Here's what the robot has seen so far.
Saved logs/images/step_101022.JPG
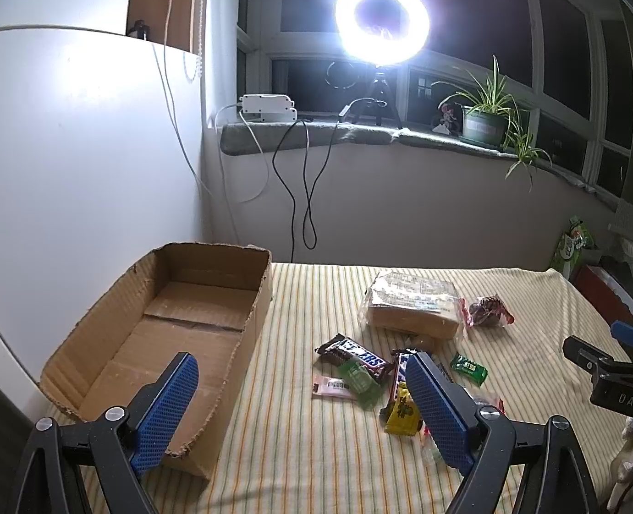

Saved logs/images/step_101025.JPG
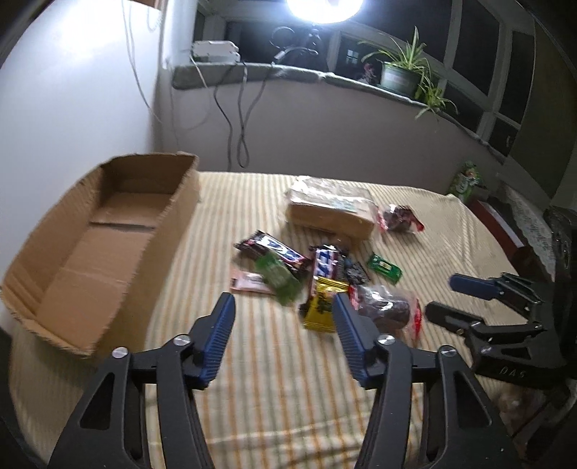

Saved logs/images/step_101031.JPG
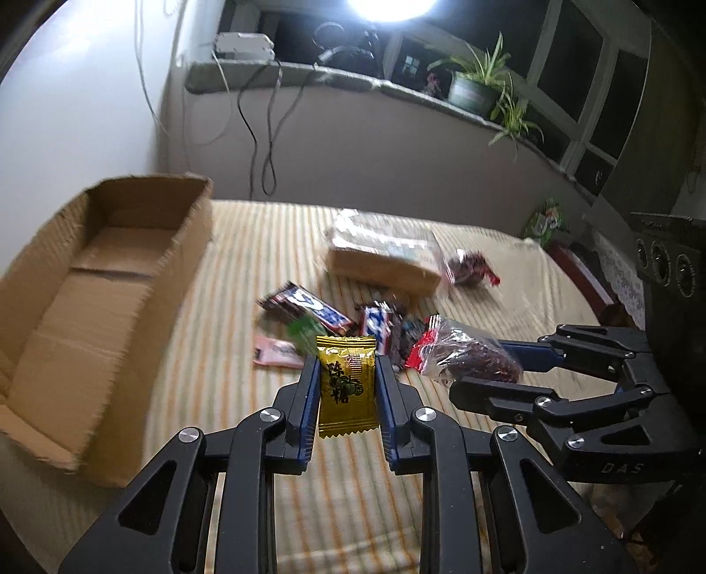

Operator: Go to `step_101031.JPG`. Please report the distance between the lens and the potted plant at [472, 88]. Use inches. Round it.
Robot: 21
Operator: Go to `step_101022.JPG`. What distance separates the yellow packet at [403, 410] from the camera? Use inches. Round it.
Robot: 8
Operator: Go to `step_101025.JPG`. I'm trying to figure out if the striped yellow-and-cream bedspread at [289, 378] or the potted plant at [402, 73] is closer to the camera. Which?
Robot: striped yellow-and-cream bedspread
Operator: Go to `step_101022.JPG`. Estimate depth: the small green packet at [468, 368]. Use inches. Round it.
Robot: 10
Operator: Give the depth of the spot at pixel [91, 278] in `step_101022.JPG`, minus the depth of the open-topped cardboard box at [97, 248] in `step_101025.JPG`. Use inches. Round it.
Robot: 3
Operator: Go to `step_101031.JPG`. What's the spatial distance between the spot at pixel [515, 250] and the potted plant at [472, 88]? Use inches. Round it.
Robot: 20
